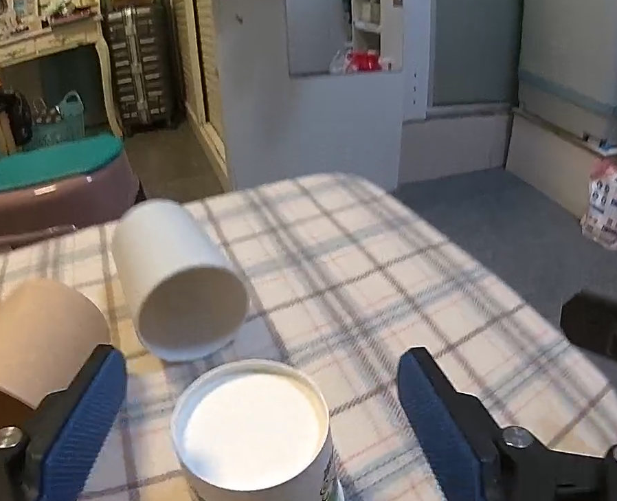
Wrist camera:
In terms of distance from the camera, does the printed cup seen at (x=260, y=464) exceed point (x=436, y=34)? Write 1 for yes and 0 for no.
0
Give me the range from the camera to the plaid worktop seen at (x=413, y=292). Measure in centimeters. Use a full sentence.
The range from the camera to the plaid worktop seen at (x=413, y=292) is 30.7 cm.
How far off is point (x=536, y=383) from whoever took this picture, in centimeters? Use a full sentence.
The distance between the camera and point (x=536, y=383) comes out to 23.0 cm.
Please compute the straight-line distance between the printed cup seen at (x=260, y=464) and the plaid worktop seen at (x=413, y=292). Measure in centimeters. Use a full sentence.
The distance of the printed cup seen at (x=260, y=464) from the plaid worktop seen at (x=413, y=292) is about 21.2 cm.
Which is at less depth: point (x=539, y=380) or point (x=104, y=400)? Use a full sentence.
Between point (x=539, y=380) and point (x=104, y=400), the one that comes first in depth is point (x=104, y=400).
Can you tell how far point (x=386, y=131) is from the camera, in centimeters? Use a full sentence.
In this image, the depth of point (x=386, y=131) is roughly 140.6 cm.
